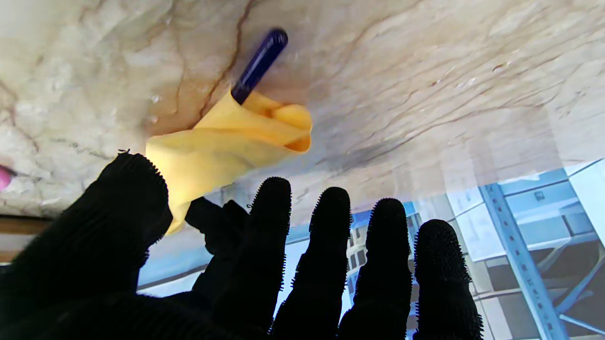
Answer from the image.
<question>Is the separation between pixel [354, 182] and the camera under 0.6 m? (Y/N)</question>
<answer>Y</answer>
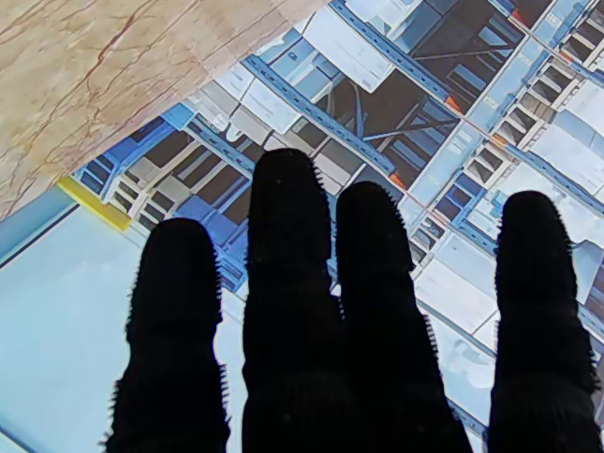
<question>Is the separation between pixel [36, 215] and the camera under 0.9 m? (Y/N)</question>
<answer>Y</answer>
